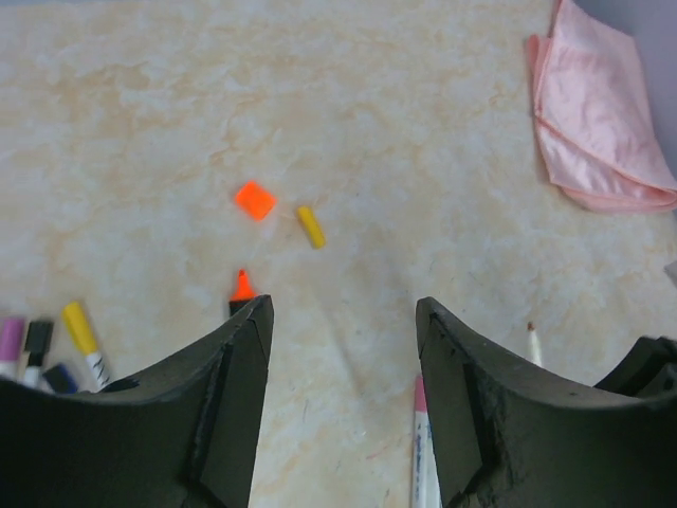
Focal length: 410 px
Comparing pixel column 481, row 132 with pixel column 385, row 491, the object at greater depth is pixel column 481, row 132.
By my estimate, pixel column 199, row 139 is 0.381 metres from the camera.
The direct distance between pixel column 88, row 72 and pixel column 214, row 67 works out to 0.109 metres.
Depth-wise, pixel column 214, row 67 exceeds pixel column 89, row 261 by 0.073 metres.
The camera is separated from pixel column 88, row 72 by 0.361 metres.
